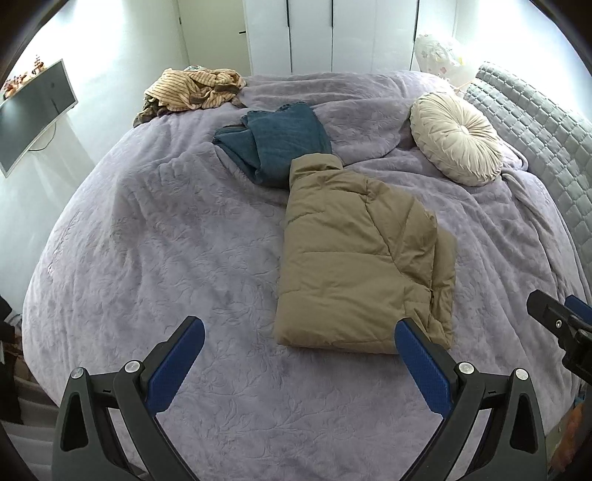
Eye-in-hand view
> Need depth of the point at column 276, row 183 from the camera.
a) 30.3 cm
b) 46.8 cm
b
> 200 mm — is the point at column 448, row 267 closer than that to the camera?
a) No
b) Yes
a
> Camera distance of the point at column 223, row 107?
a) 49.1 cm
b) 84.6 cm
b
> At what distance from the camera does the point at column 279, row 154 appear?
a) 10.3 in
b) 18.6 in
b
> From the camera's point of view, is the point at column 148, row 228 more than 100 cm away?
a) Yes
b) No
b
